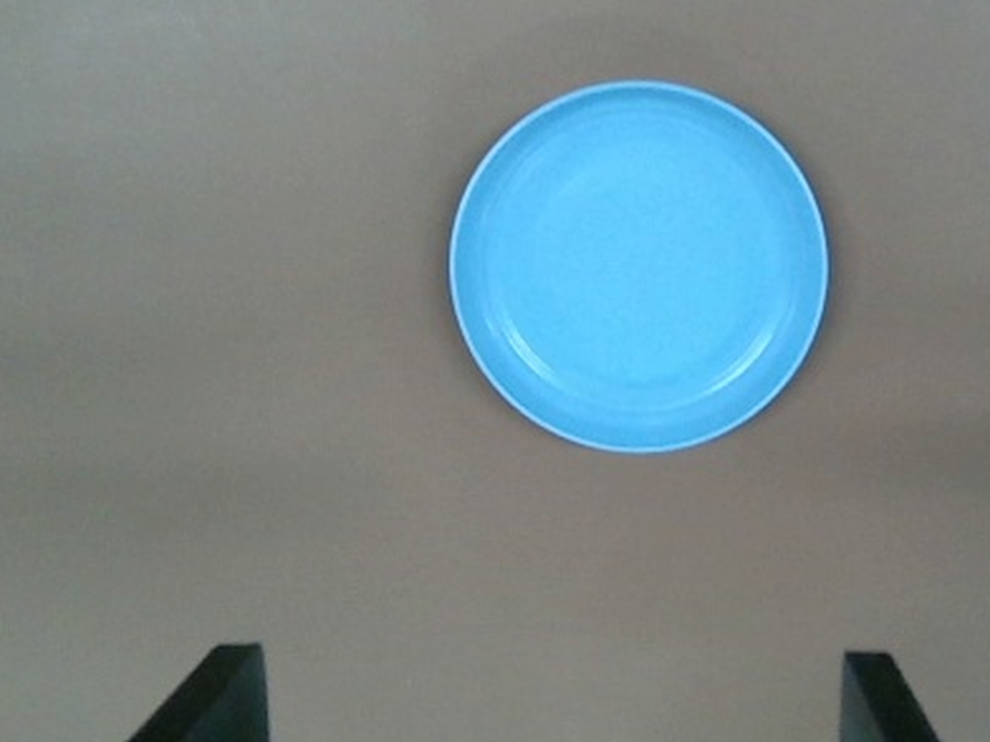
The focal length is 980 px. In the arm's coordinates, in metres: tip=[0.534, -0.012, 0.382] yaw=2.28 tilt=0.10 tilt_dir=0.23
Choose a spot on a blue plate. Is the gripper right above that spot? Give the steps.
Blue plate: at (640, 253)
Where the gripper would land: (631, 289)
Gap right in the picture ~ 0.005 m
Gap up in the picture ~ 0.020 m
Picture right, in the arm's axes = (cos(yaw), sin(yaw)) = (cos(2.28), sin(2.28)) = (-0.651, 0.759)
Picture up, in the arm's axes = (-sin(yaw), cos(yaw)) = (-0.759, -0.651)
Move = gap right * picture right + gap up * picture up = 0.005 * (-0.651, 0.759) + 0.020 * (-0.759, -0.651) = (-0.018, -0.009) m
Goal = tip + move = (0.534, -0.012) + (-0.018, -0.009) = (0.516, -0.021) m
Distance to move = sqrt((-0.018)**2 + (-0.009)**2) = 0.02012 m
Lined up (within 0.02 m)? 0.02012 >= 0.02, so no
